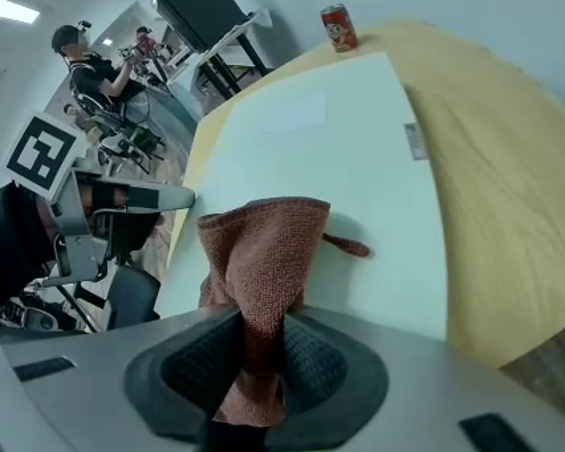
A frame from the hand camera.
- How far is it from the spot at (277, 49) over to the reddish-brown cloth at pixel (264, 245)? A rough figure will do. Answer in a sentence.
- The actual distance between the spot at (277, 49) and the reddish-brown cloth at pixel (264, 245) is close to 2.15 m.
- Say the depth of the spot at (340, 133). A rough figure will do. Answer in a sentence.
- The camera is separated from the spot at (340, 133) by 0.16 m.
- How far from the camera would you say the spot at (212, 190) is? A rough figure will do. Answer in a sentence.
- Measured from the camera, the spot at (212, 190) is 0.22 m away.
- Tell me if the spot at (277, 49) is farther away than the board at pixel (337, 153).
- Yes.
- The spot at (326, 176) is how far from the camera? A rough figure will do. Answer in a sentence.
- Measured from the camera, the spot at (326, 176) is 0.15 m away.
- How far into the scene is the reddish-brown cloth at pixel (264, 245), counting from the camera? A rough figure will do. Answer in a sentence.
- The reddish-brown cloth at pixel (264, 245) lies at roughly 0.10 m from the camera.
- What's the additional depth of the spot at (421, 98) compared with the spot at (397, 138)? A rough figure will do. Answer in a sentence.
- The front-to-back separation from the spot at (397, 138) back to the spot at (421, 98) is 0.07 m.
